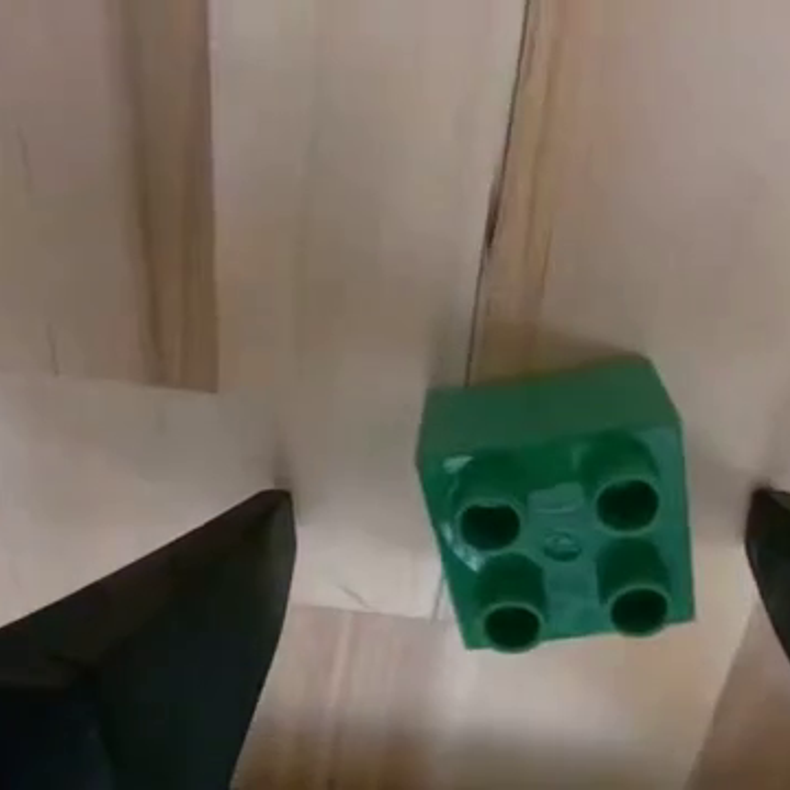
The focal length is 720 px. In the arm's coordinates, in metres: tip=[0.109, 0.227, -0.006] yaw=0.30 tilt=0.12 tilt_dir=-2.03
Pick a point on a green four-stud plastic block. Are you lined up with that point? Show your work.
Green four-stud plastic block: at (560, 503)
Where the gripper would land: (531, 516)
Error right in the image ≈ 0.003 m
Error up in the image ≈ 0.016 m
Image right, in the arm's axes = (cos(yaw), sin(yaw)) = (cos(0.30), sin(0.30)) = (0.955, 0.296)
Image up, in the arm's axes = (-sin(yaw), cos(yaw)) = (-0.296, 0.955)
Move = error right × image right + error up × image up = 0.003 × (0.955, 0.296) + 0.016 × (-0.296, 0.955) = (-0.002, 0.016) m
New position = tip + move = (0.109, 0.227) + (-0.002, 0.016) = (0.107, 0.243) m
Distance to move = √((-0.002)² + 0.016²) = 0.016 m
Lined up (within 0.02 m)? 0.016 < 0.02, so yes
